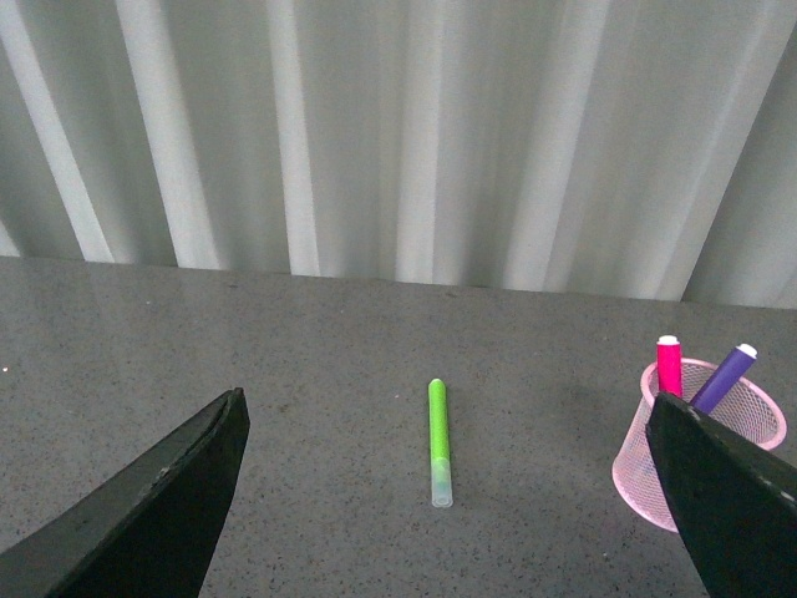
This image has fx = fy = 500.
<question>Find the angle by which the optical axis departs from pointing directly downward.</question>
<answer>About 59°</answer>
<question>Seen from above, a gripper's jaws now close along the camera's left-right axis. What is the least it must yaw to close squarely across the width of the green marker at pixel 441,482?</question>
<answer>About 1°</answer>
